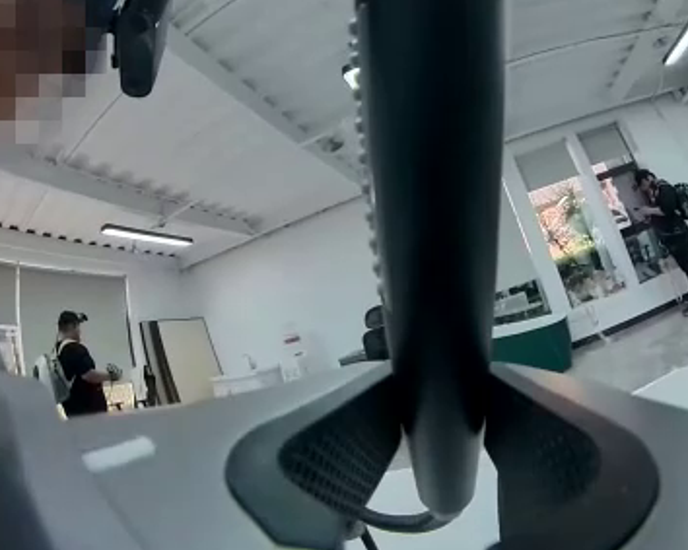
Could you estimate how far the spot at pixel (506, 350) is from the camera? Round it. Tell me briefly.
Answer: The estimated depth of the spot at pixel (506, 350) from the camera is 231 cm.
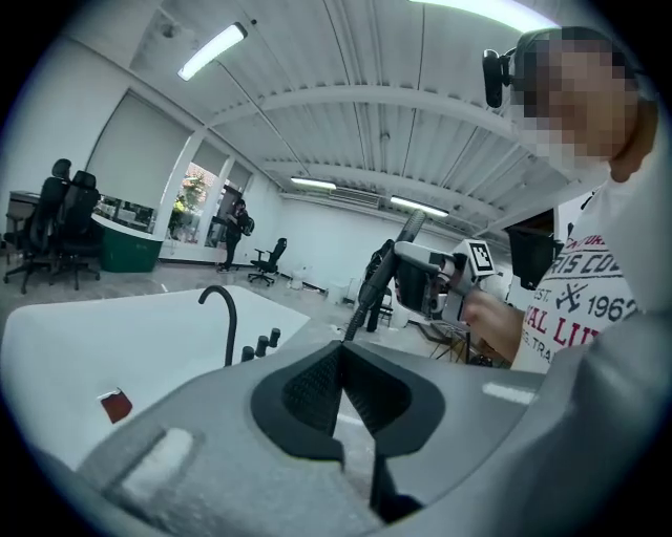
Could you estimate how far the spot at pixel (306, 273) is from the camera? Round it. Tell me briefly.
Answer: The estimated depth of the spot at pixel (306, 273) from the camera is 428 cm.
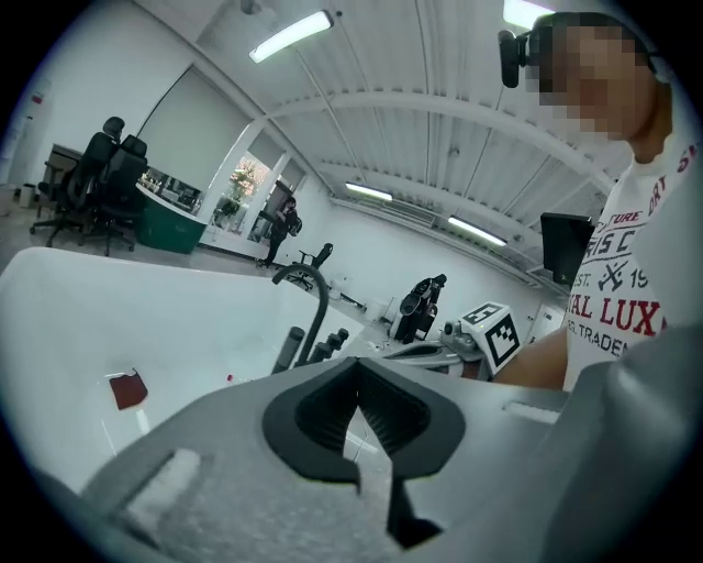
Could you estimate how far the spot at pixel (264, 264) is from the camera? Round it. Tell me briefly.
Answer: The estimated depth of the spot at pixel (264, 264) from the camera is 328 cm.
